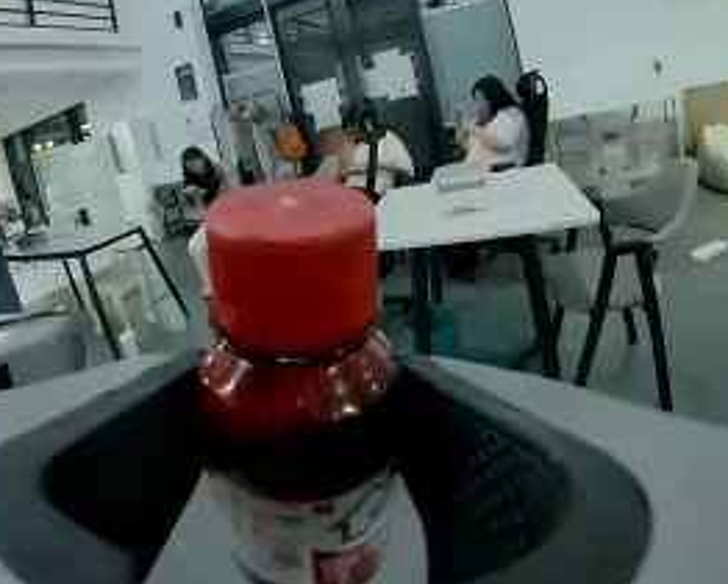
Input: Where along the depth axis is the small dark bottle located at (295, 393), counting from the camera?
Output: 12.3 cm.
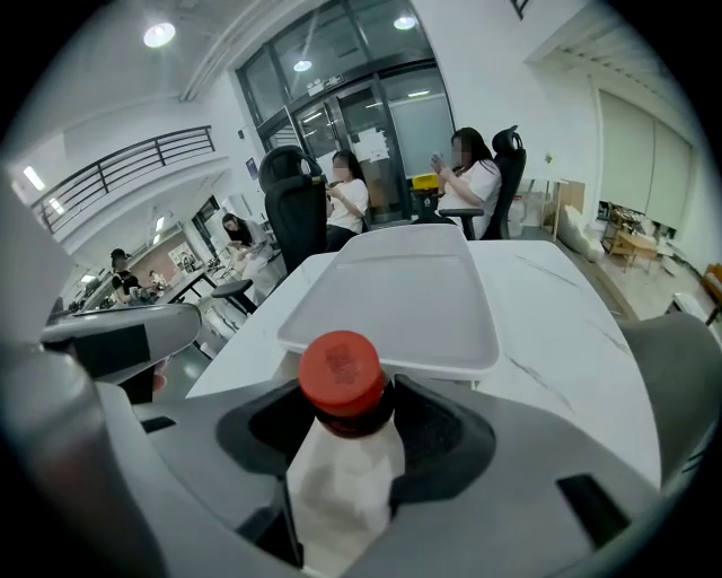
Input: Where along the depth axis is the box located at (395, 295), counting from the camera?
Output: 16.2 cm.
